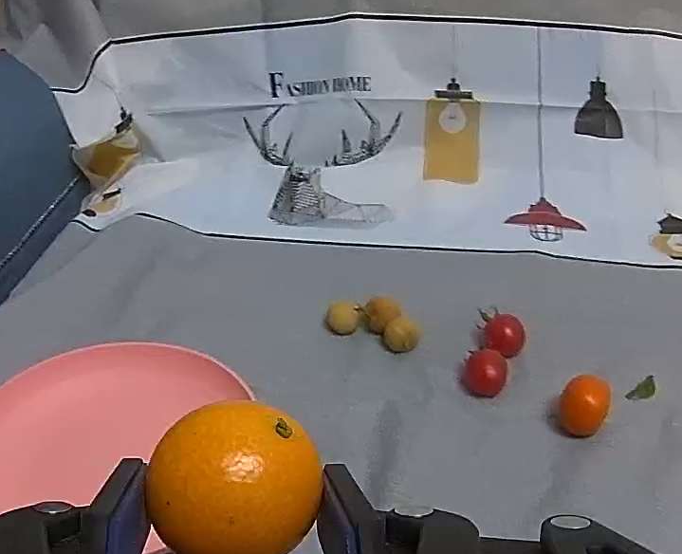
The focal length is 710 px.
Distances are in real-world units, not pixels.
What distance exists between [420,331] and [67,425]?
10.59 inches

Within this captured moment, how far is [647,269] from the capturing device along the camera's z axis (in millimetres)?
614

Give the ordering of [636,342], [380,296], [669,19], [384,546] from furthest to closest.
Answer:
[669,19] > [380,296] > [636,342] > [384,546]

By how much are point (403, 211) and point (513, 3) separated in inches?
10.50

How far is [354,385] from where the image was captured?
505 mm

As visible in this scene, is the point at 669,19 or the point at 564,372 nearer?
the point at 564,372

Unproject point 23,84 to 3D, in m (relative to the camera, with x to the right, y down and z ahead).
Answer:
(-0.340, -0.215, 0.701)

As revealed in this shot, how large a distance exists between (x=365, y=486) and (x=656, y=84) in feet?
1.904

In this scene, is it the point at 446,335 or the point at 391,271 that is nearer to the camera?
the point at 446,335

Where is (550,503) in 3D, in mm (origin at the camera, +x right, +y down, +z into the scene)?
(129, 133, 400)

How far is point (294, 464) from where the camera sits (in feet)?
0.418

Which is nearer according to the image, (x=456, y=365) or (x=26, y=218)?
(x=456, y=365)

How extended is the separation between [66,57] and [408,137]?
0.398 meters

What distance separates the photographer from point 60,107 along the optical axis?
714mm

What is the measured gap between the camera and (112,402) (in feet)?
1.543

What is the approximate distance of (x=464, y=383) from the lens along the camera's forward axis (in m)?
0.501

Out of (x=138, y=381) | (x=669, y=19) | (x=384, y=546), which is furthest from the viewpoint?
(x=669, y=19)

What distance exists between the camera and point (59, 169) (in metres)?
0.704

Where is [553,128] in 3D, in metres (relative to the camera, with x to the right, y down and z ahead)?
(0.241, -0.166, 0.763)

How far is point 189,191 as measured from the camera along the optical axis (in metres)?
0.758

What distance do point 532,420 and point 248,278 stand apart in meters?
0.283

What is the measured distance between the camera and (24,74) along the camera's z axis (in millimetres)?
720

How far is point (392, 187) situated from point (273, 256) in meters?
0.167
